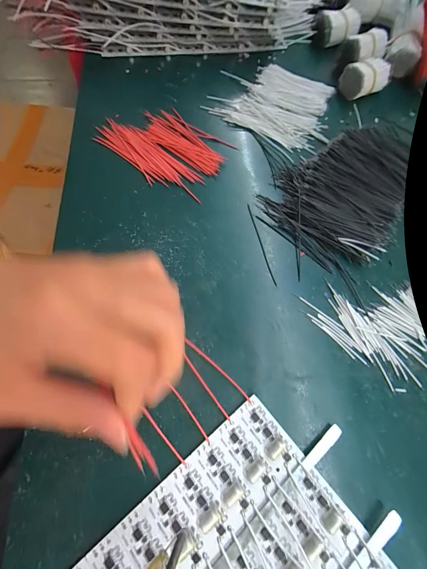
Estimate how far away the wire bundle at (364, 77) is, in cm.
30.2
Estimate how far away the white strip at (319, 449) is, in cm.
16.5
